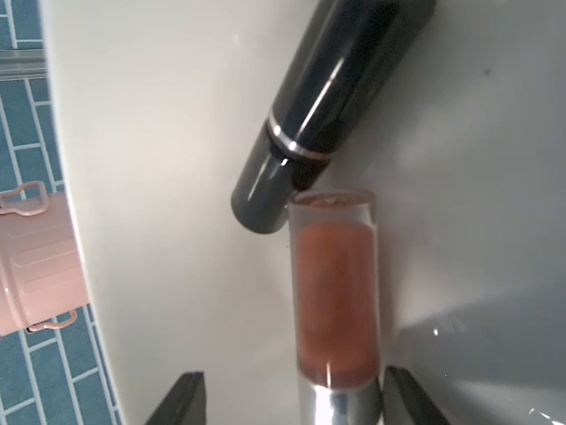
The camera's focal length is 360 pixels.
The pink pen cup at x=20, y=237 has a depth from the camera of 256 mm.
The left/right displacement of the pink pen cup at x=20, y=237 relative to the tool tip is 189 mm left.
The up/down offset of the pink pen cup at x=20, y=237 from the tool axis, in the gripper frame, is 61 mm down.
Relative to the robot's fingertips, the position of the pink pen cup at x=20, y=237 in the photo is higher.
